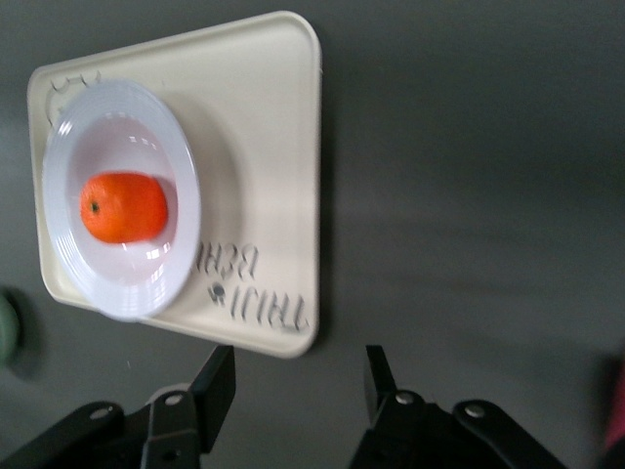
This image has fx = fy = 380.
the spot at pixel 512,201 further than 12 inches from cam
Yes or no?
No

Give me the depth of the green bowl seen at 7,328. Report lengths in inches.
19.2 inches

Give me the range from the camera to the spot at pixel 475,213. Report lengths in inches.
9.8 inches

